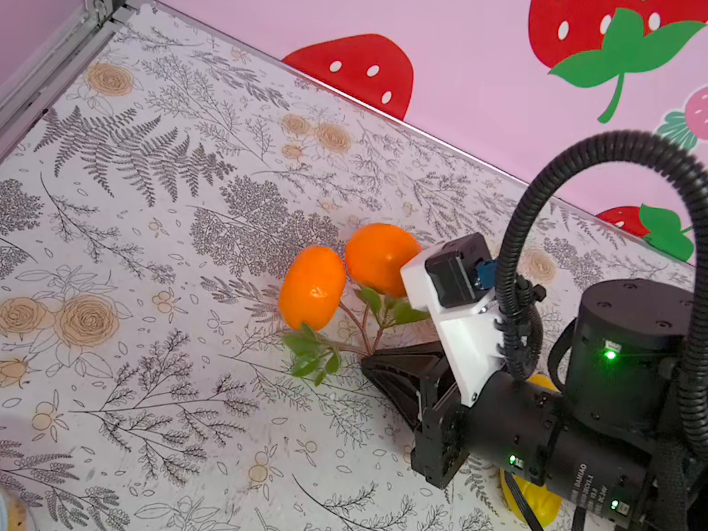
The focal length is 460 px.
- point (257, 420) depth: 32 centimeters
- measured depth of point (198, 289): 37 centimeters
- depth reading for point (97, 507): 26 centimeters
